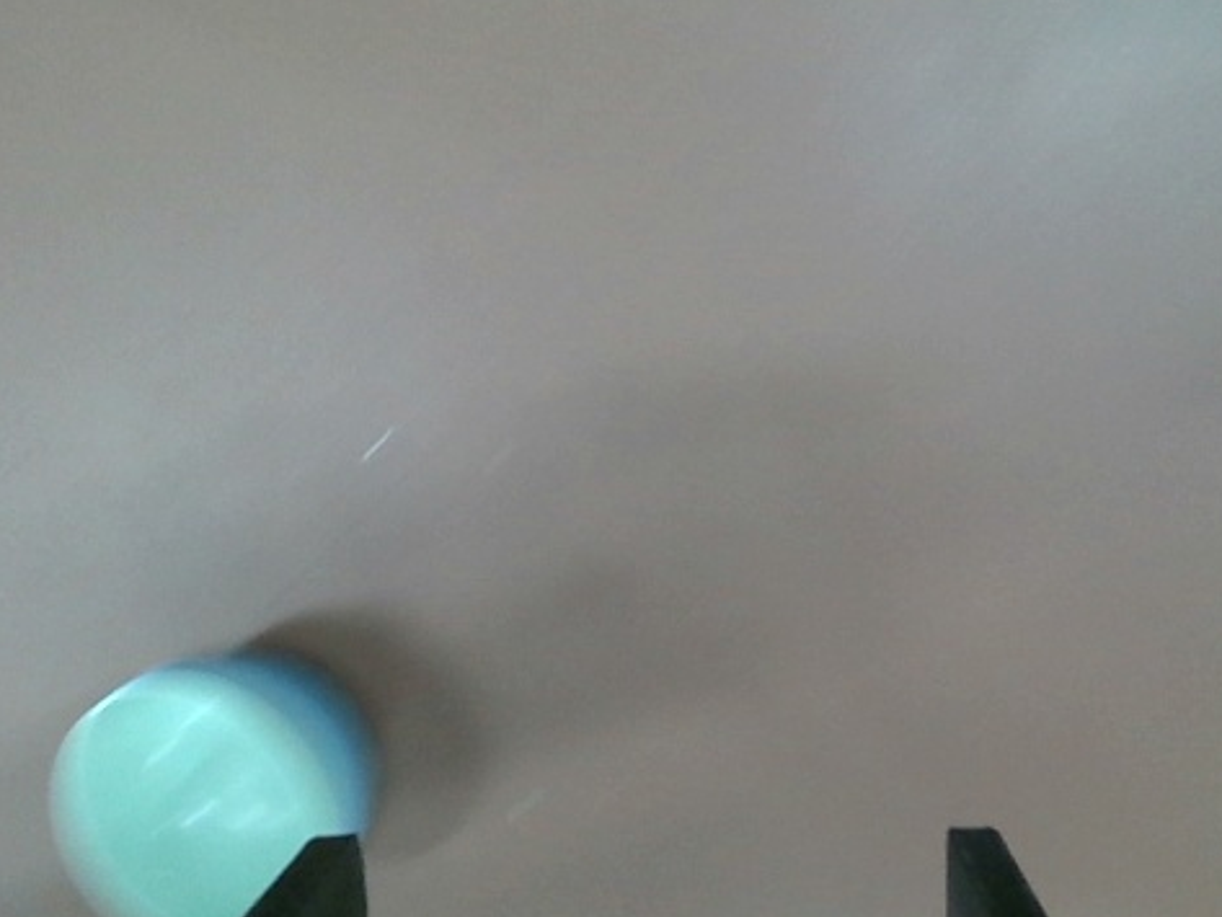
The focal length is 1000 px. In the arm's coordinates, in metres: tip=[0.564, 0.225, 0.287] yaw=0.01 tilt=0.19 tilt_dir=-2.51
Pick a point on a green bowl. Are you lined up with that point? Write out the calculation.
Green bowl: at (184, 817)
Going straight down, the gripper lands at: (796, 473)
Gap right in the picture ≈ -0.266 m
Gap up in the picture ≈ -0.147 m
Picture right, in the arm's axes = (cos(yaw), sin(yaw)) = (cos(0.01), sin(0.01)) = (1.000, 0.010)
Picture up, in the arm's axes = (-sin(yaw), cos(yaw)) = (-0.010, 1.000)
Move = gap right × picture right + gap up × picture up = -0.266 × (1.000, 0.010) + (-0.147) × (-0.010, 1.000) = (-0.265, -0.150) m
New position = tip + move = (0.564, 0.225) + (-0.265, -0.150) = (0.299, 0.075) m
Length of the move = √((-0.265)² + (-0.150)²) = 0.305 m
Lined up (within 0.02 m)? 0.305 ≥ 0.02, so no
